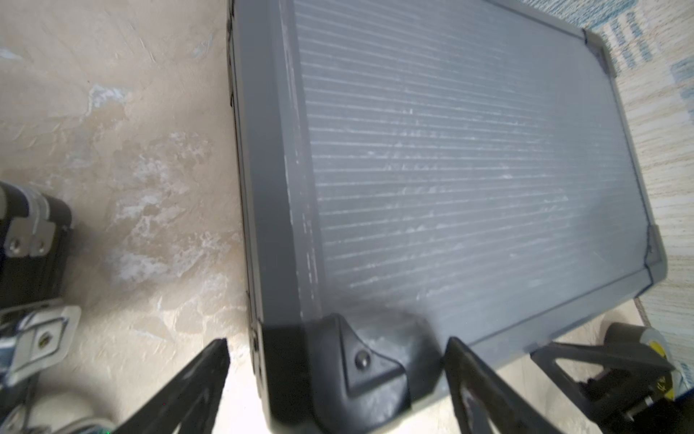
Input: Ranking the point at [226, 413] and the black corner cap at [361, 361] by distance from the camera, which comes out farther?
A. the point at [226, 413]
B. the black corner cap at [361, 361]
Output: A
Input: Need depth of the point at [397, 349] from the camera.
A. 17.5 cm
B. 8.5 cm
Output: B
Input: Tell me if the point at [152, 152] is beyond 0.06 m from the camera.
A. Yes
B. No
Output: A
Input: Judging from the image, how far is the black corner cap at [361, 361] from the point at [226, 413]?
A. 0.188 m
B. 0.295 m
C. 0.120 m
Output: C
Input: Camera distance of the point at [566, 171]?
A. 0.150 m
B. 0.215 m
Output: A
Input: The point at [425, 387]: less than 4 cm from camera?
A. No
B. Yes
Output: A
